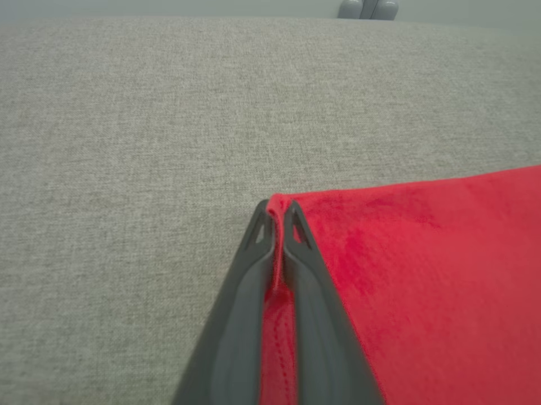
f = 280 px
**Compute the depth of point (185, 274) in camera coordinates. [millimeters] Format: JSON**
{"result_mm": 112}

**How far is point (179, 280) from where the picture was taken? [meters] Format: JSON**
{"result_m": 0.111}

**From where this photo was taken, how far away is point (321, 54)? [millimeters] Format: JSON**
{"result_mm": 182}

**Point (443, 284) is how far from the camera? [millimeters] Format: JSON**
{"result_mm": 115}

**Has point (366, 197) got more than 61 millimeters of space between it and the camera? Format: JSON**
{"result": true}

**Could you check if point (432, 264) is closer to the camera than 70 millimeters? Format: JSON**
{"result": false}

